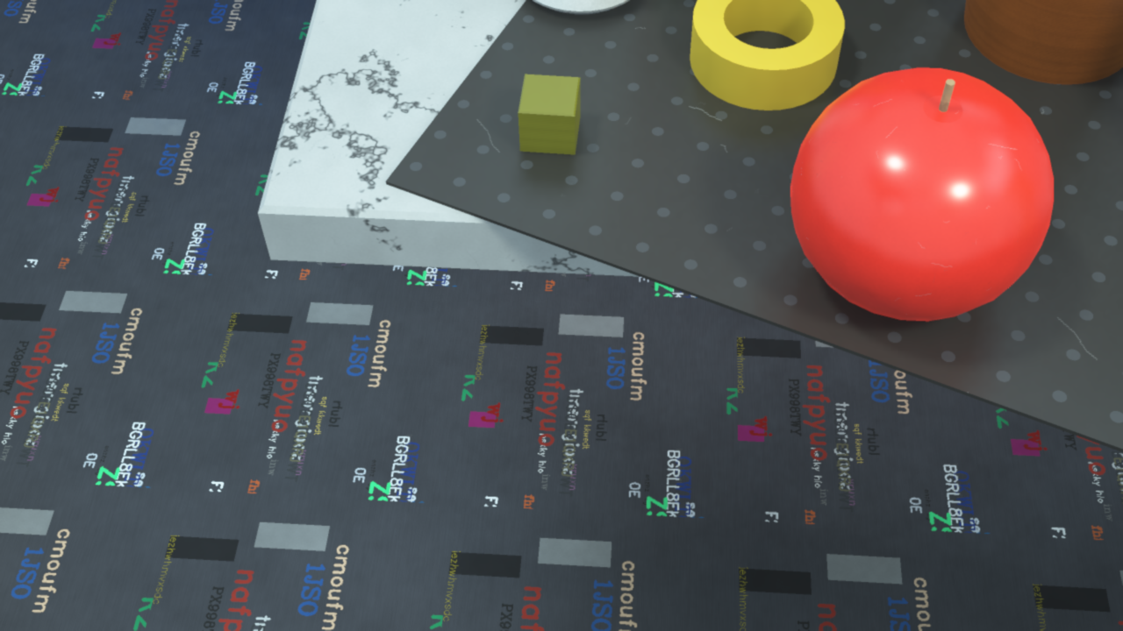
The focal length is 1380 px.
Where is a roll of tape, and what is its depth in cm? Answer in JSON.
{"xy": [763, 68], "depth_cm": 47.7}
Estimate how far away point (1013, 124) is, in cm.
39.2
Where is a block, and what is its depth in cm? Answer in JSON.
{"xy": [549, 114], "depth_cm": 46.5}
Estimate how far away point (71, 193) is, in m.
1.39
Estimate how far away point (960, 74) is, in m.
0.41
